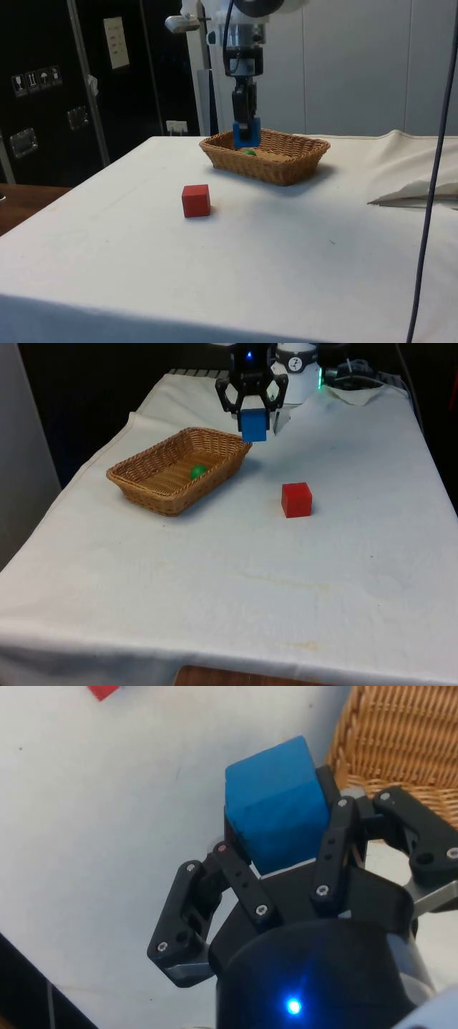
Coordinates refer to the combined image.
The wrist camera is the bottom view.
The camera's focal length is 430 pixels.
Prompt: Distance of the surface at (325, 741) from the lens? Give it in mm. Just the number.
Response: 368

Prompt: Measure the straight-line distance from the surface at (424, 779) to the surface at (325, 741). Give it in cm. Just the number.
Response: 9.0

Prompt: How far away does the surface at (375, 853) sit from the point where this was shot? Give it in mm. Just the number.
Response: 446

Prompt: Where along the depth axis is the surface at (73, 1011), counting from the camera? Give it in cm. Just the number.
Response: 68.7

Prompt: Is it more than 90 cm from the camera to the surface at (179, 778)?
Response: No

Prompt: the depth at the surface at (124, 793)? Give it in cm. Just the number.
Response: 41.1

